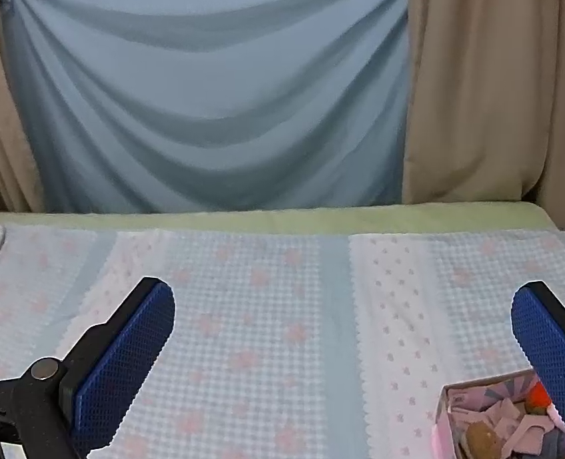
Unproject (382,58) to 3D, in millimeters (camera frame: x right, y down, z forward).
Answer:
(256, -449, 990)

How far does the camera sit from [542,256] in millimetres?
861

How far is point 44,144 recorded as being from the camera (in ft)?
3.88

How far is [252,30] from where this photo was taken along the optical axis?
0.98 m

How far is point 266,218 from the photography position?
3.633 feet

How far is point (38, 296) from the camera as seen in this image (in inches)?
36.19

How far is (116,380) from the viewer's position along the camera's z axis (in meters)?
0.09

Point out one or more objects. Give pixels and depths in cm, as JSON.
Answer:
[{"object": "blue sheet", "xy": [210, 92], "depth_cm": 108.8}]

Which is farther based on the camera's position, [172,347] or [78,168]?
[78,168]

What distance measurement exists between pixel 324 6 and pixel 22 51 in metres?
0.95

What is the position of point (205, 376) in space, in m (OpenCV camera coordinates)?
(-0.150, 0.277, 0.735)

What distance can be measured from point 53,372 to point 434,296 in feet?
2.81

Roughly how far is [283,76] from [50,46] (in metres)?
0.73

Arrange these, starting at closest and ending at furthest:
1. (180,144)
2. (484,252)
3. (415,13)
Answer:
(415,13)
(484,252)
(180,144)

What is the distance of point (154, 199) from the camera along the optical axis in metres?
1.28

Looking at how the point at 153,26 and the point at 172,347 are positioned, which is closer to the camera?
the point at 172,347

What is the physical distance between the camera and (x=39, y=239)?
44.17 inches

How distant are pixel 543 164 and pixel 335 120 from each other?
0.59 meters
